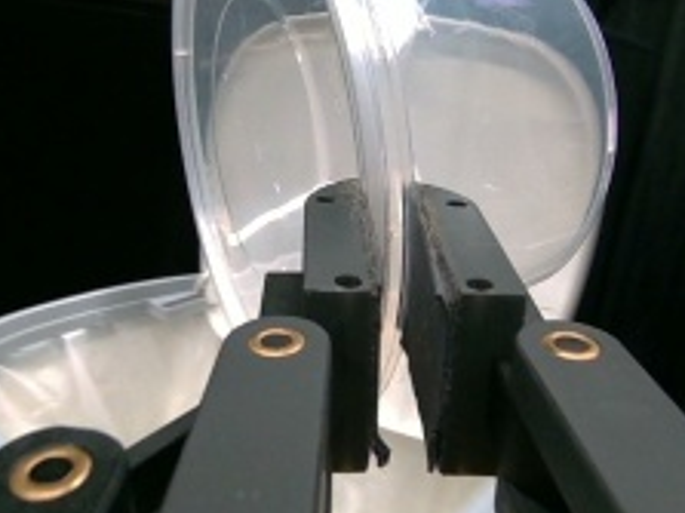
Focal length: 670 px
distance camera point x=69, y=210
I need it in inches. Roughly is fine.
It's roughly 42in from the lens.
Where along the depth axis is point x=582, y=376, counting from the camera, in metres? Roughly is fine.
About 0.07m from the camera.
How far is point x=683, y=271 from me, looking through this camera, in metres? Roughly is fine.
Maybe 1.92m.
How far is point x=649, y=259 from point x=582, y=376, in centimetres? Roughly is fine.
Straight line: 211cm.
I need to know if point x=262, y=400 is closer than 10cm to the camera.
yes
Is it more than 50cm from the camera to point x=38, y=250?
yes
